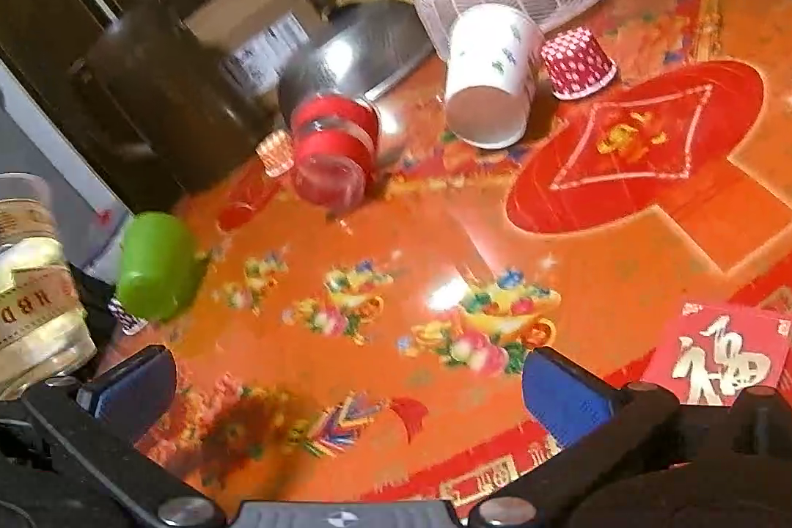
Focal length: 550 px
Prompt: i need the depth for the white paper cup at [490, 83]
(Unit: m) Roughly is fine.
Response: 0.31 m.

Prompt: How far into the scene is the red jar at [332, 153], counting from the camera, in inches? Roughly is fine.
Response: 15 in.

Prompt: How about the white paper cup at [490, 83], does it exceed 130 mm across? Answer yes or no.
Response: No.

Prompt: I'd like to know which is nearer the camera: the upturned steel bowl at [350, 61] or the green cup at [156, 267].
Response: The green cup.

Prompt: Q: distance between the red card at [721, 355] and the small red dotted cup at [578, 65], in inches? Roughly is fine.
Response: 9 in.

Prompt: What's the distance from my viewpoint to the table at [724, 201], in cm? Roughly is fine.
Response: 20 cm.

